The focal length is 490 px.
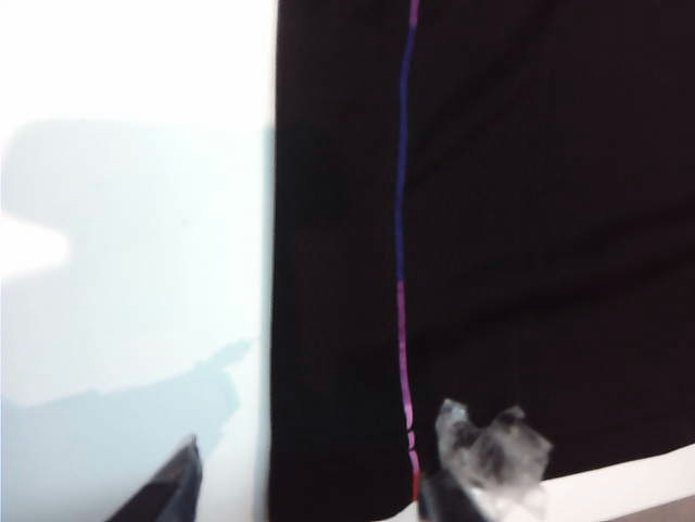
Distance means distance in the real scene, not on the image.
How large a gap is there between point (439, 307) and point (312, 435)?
0.192 feet

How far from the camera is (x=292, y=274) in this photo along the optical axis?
0.14 metres

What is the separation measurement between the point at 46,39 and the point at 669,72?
231 millimetres

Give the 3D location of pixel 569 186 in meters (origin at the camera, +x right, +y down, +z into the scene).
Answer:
(0.082, -0.029, 0.191)

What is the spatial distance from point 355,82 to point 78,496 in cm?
13.5

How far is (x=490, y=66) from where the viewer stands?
17.0 centimetres

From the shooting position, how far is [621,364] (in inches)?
8.19

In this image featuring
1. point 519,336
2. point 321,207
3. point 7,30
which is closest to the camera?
point 7,30

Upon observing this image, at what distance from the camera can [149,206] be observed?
127 mm

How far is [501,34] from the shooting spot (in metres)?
0.17

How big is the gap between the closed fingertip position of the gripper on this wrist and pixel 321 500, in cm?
6.7

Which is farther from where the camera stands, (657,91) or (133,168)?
(657,91)

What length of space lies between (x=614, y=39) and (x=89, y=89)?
189mm

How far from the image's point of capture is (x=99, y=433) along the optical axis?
0.12 m

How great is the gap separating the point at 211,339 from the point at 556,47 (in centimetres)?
15.9

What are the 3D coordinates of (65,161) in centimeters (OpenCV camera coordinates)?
(-6.9, -2.4, 11.8)

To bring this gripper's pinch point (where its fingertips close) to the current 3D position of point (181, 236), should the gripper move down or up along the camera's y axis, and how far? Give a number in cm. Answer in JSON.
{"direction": "up", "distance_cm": 4.5}

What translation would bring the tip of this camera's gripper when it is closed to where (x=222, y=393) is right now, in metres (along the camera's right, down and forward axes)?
(-0.028, -0.002, 0.042)

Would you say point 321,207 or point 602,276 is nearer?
point 321,207

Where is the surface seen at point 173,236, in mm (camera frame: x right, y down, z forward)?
(-48, -7, 129)

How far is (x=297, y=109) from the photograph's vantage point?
0.465 ft

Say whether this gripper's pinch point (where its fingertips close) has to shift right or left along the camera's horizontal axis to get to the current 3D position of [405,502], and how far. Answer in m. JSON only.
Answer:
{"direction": "right", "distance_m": 0.026}

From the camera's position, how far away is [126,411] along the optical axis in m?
0.13

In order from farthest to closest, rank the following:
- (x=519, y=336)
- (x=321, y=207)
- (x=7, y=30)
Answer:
(x=519, y=336) → (x=321, y=207) → (x=7, y=30)

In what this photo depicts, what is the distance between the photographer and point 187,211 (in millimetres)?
131

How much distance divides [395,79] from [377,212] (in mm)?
42

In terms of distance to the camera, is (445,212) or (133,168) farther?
(445,212)
